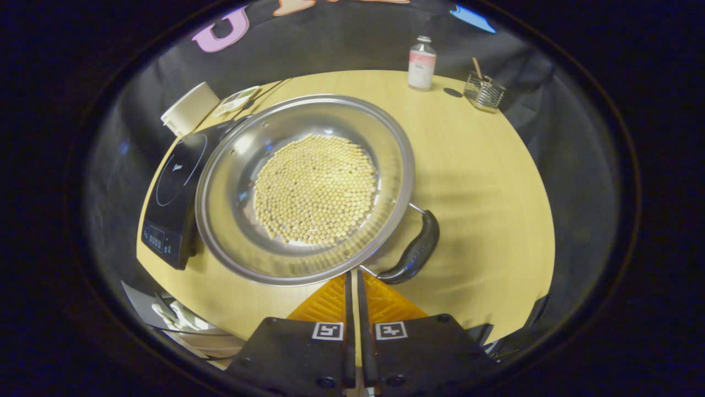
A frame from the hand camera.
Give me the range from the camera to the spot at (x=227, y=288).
18.1 centimetres
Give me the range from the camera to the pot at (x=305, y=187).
23.1 centimetres
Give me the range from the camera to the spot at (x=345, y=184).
22.2 centimetres
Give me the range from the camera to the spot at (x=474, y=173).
22.5 centimetres
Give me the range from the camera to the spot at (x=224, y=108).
37.6 centimetres
